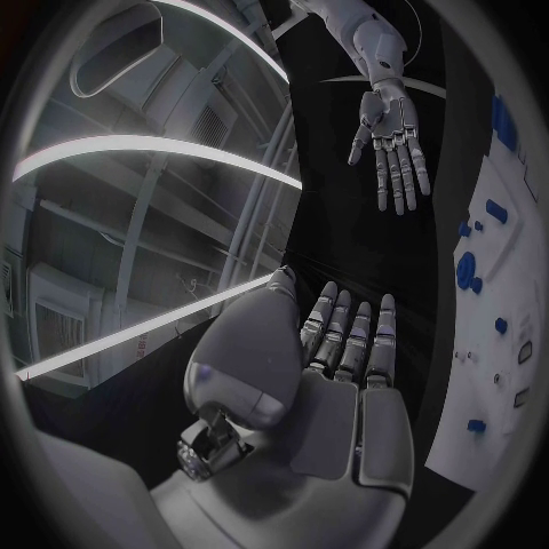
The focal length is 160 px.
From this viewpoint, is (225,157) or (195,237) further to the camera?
(195,237)

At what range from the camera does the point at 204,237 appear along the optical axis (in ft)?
7.392

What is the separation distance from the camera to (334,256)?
132.4 cm

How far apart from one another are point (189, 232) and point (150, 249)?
60.2 centimetres

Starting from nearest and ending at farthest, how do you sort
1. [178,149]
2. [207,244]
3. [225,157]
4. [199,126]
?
1. [178,149]
2. [225,157]
3. [199,126]
4. [207,244]

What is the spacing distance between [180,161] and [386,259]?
8.196 feet

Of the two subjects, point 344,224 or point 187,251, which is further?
point 187,251

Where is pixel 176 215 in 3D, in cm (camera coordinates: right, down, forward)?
(-133.5, -64.9, 176.0)

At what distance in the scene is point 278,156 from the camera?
2.484 m

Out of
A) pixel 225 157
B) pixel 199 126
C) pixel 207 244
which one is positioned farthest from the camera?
pixel 207 244

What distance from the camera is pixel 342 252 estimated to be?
4.226 ft

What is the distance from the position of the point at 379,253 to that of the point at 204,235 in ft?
7.570

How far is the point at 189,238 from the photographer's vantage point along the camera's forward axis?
2089 mm

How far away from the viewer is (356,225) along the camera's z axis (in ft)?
4.069

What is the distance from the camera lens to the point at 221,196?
7.530 feet

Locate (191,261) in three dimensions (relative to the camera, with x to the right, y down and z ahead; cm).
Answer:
(-131.6, -18.9, 218.0)

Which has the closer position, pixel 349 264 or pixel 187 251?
pixel 349 264

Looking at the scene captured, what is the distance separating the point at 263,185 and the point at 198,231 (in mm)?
1228

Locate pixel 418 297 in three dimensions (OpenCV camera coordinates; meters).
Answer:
(1.035, 0.125, 0.875)

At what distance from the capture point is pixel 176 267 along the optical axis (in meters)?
2.096

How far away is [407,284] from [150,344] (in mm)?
2922

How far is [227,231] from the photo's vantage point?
2.451m

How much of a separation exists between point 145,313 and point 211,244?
134.8 centimetres
